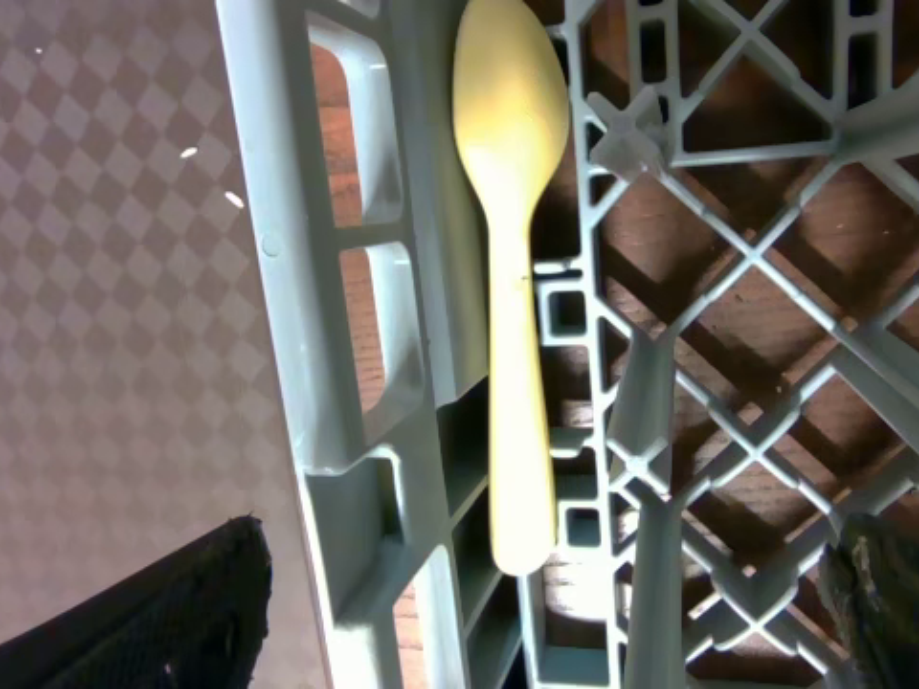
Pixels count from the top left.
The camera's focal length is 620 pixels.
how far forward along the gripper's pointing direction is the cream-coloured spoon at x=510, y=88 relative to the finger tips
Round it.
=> 9 centimeters.
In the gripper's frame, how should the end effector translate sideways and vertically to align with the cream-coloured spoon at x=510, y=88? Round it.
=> Left: 1 centimeter; up: 6 centimeters.
